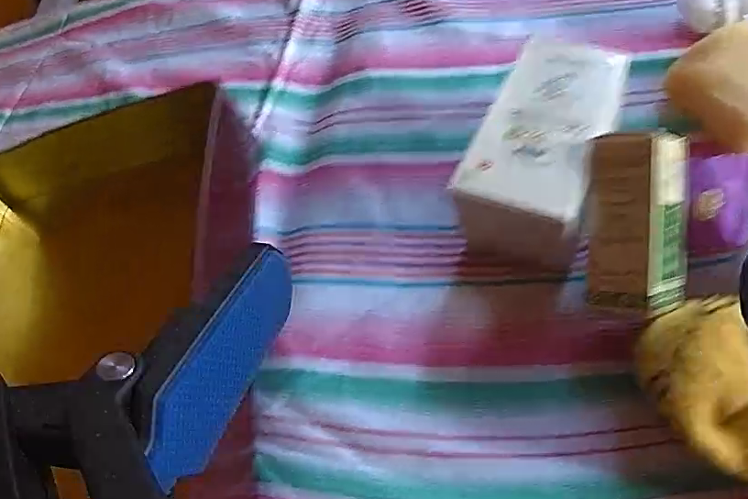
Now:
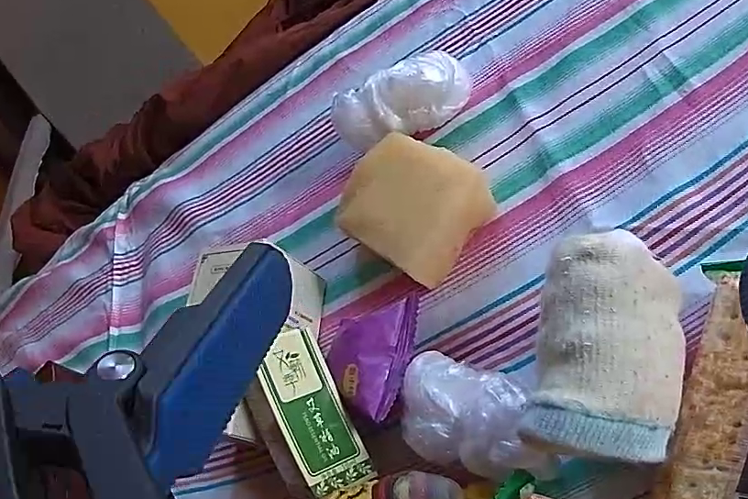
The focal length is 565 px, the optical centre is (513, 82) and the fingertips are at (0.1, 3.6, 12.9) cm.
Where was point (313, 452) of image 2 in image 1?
[658, 261]
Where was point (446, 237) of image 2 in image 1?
out of view
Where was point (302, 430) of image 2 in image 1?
[660, 236]
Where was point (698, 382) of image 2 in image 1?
out of view
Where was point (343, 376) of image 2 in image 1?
[698, 200]
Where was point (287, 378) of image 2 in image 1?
[665, 182]
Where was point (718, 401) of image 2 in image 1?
out of view
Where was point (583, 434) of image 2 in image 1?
out of view
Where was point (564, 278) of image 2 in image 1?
out of view
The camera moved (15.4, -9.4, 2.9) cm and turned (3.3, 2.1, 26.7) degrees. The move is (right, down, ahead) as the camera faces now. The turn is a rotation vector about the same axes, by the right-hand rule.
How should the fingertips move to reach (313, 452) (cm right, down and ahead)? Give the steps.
In image 1: (658, 261)
Lens distortion: too large to triangulate
Depth ≈ 17.1 cm
Right of the camera ≈ -7.6 cm
Down from the camera ≈ 14.1 cm
From the fingertips = (right, down, depth) − fingertips = (-7.6, 14.1, 17.1) − (0.1, 3.6, 12.9) = (-7.7, 10.5, 4.2) cm
If I closed now, would that point be between the fingertips? no
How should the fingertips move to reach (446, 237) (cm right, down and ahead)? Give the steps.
In image 1: out of view, so can't triangulate
Depth ≈ 23.2 cm
Right of the camera ≈ -2.8 cm
Down from the camera ≈ 6.6 cm
From the fingertips = (right, down, depth) − fingertips = (-2.8, 6.6, 23.2) − (0.1, 3.6, 12.9) = (-2.9, 3.0, 10.3) cm
If I closed now, would that point be between the fingertips? no
